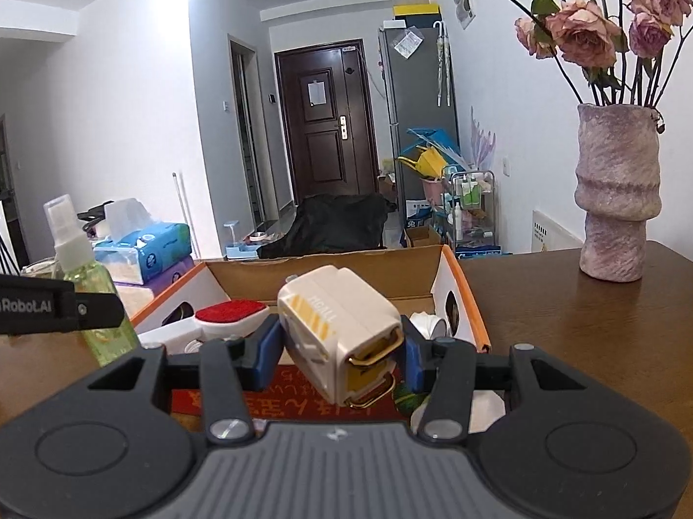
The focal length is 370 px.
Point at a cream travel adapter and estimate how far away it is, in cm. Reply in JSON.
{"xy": [337, 327], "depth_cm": 11.7}
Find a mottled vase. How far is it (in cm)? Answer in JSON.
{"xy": [618, 188], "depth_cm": 36.2}
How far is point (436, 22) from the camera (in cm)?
259.3
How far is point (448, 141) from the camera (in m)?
2.451
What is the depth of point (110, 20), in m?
2.378
